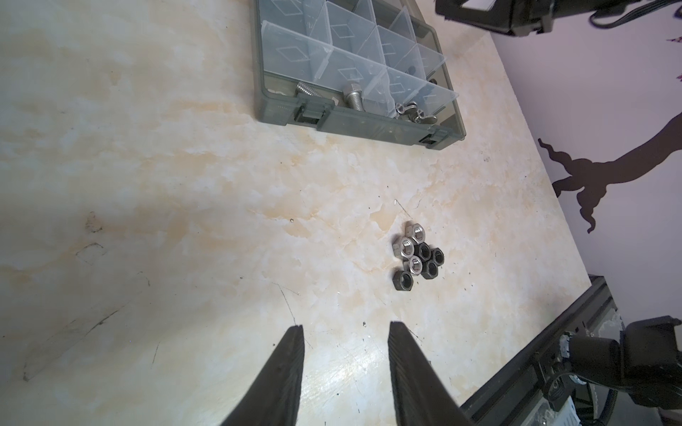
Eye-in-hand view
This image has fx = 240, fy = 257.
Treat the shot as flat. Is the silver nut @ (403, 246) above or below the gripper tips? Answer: In the shot, the silver nut @ (403, 246) is above the gripper tips.
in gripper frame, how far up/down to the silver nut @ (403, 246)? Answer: Go 88 millimeters down.
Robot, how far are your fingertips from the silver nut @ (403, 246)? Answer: The silver nut @ (403, 246) is 213 millimeters away.
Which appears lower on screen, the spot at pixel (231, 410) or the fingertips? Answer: The spot at pixel (231, 410) is lower in the image.
